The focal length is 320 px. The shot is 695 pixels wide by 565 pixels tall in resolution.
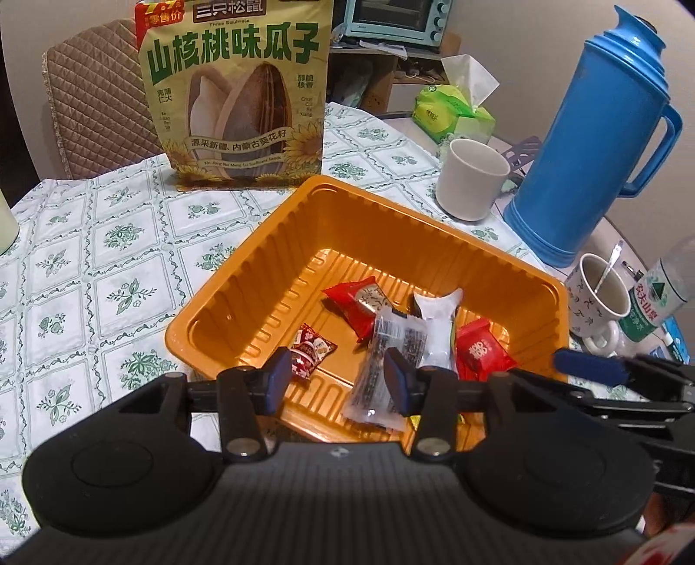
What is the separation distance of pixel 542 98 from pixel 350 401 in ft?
3.66

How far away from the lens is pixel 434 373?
100mm

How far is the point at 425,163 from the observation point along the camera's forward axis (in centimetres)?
47.4

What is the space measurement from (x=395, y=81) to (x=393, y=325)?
42.37 inches

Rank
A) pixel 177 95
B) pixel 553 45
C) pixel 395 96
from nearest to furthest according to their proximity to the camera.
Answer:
pixel 177 95, pixel 553 45, pixel 395 96

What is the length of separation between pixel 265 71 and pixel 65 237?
0.31 metres

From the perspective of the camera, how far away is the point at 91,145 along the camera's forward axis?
726 millimetres

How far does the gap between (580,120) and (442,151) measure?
0.26 metres

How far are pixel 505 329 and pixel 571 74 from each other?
0.95 meters

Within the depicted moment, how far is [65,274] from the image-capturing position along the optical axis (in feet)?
0.87

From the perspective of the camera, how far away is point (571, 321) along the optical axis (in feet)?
0.95

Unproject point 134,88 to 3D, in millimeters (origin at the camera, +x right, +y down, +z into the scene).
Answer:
(-611, -556, 702)

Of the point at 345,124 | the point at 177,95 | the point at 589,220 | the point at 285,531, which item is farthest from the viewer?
the point at 345,124

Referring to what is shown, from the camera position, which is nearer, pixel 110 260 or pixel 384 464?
pixel 384 464

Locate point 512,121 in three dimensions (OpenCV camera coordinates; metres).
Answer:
(0.624, -0.553, 0.949)

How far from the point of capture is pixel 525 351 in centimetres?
25.5

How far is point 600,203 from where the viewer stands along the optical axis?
0.30 meters

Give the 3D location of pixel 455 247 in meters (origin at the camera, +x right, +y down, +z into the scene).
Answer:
(0.106, -0.025, 0.281)

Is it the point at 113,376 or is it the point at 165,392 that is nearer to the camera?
the point at 165,392

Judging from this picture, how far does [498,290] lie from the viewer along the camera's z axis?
28.3 cm

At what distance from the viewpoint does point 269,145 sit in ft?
1.11

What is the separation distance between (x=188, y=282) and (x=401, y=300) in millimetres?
205

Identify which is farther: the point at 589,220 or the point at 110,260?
the point at 589,220
